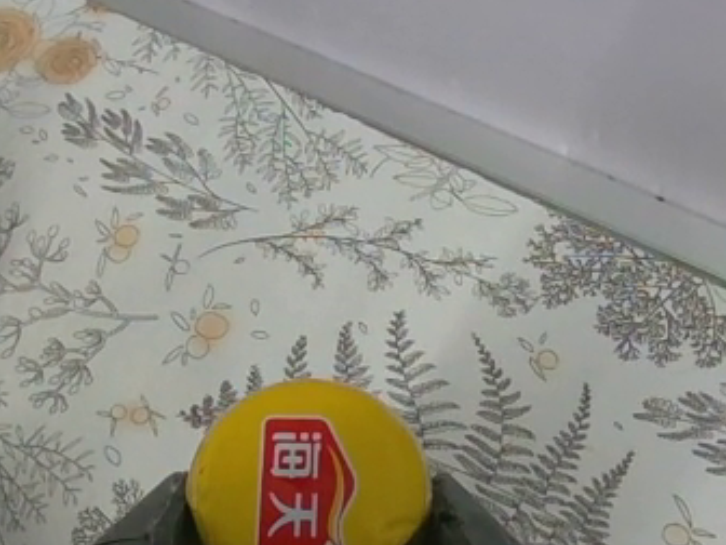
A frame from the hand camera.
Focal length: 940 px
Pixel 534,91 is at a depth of 0.371 meters.
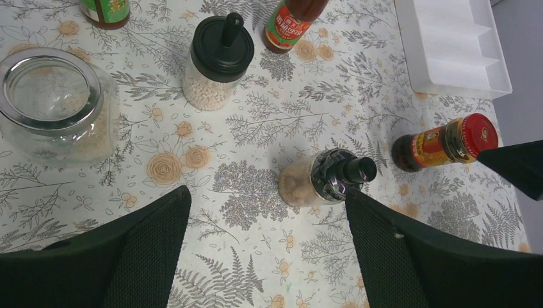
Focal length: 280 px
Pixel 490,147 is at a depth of 0.368 meters.
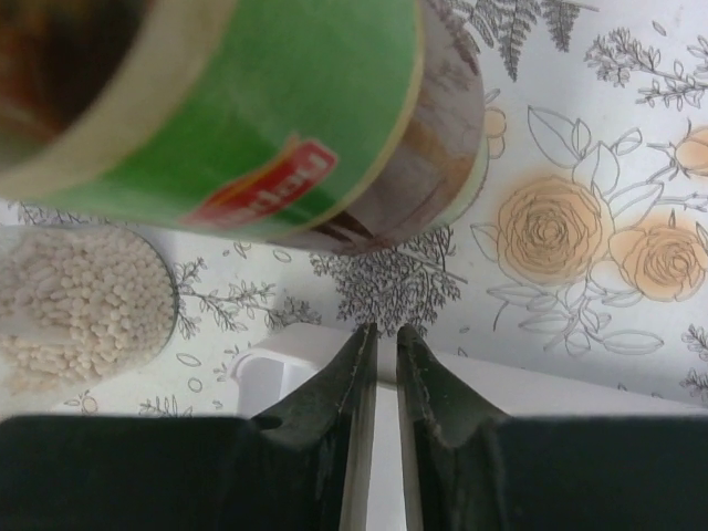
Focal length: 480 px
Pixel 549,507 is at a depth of 0.031 meters.
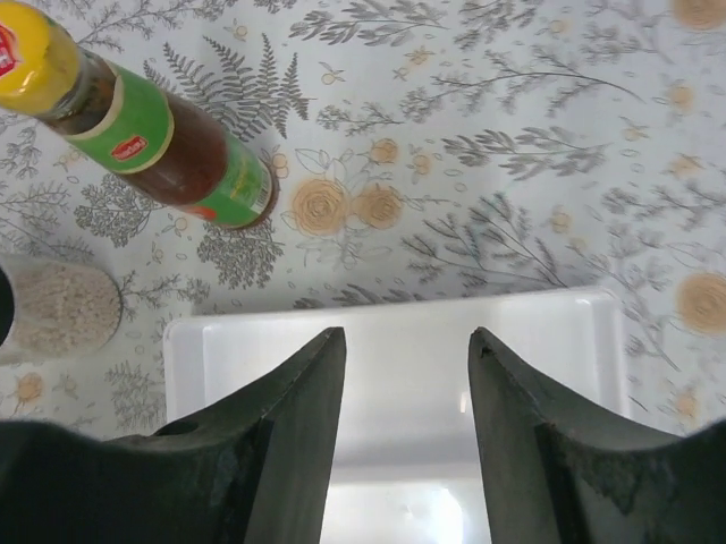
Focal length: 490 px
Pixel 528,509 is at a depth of 0.070 meters.
